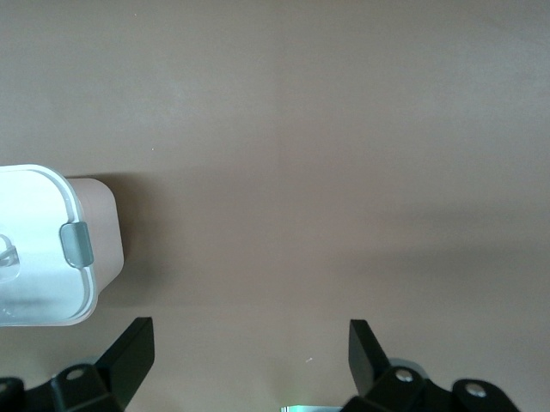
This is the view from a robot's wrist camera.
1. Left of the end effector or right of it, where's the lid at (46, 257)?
left
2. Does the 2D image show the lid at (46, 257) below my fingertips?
no
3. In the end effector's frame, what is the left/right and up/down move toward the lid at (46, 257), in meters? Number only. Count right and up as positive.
[-0.313, -0.046]
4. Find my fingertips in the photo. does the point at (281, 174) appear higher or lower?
higher
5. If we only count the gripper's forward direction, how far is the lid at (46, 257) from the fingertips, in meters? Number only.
0.303
